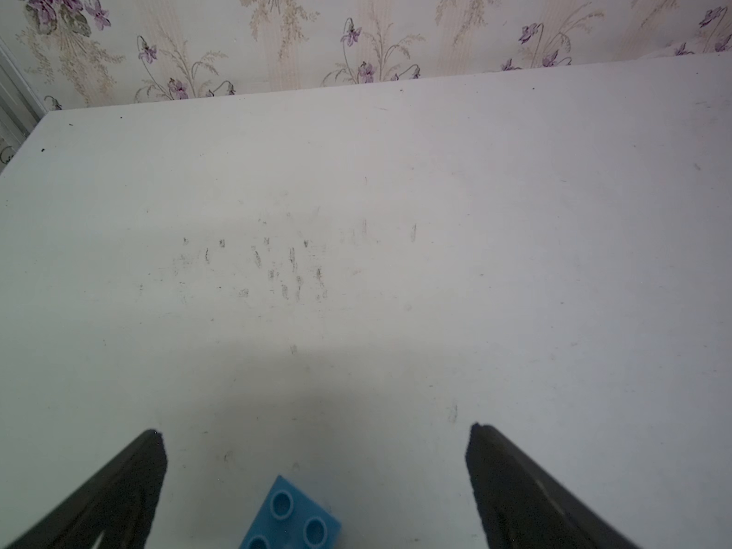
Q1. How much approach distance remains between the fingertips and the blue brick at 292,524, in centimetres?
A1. 0.6 centimetres

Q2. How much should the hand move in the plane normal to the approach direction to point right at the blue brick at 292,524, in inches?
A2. Left: 0.4 inches; down: 2.2 inches

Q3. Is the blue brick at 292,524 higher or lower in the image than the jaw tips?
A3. Lower

